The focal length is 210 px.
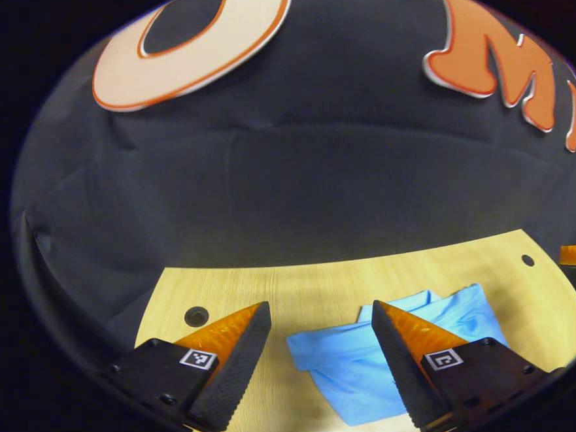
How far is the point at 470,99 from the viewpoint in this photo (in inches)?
5.27

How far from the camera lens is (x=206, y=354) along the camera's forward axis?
0.07 metres

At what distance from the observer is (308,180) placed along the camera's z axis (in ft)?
0.79

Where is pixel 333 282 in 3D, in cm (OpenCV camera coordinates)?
(8.6, 14.6, 38.1)

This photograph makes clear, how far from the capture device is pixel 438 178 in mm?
229

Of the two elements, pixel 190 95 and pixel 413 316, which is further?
pixel 190 95

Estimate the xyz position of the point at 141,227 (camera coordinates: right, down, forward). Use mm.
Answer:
(-259, 20, 300)

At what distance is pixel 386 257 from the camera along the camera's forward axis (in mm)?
407

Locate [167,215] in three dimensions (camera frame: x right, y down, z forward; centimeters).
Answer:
(-18.5, -0.2, 28.2)

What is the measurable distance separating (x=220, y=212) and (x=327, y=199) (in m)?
0.14

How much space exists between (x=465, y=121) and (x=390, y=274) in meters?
0.34

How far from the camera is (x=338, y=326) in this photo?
29.7 cm

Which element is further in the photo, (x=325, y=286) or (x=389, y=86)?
(x=325, y=286)

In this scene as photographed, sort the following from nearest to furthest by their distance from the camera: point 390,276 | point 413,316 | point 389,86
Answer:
point 413,316
point 389,86
point 390,276

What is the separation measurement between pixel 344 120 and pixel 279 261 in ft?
0.99

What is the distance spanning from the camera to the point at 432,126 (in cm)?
17.3

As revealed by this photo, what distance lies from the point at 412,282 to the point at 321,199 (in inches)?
10.95

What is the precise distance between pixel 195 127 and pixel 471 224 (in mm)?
502

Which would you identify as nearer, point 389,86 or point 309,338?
point 389,86

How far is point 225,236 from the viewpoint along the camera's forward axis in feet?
1.04

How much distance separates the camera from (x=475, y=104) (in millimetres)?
137

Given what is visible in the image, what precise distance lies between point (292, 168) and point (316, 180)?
0.03 metres

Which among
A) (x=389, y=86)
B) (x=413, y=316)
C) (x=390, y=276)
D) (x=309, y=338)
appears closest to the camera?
(x=413, y=316)
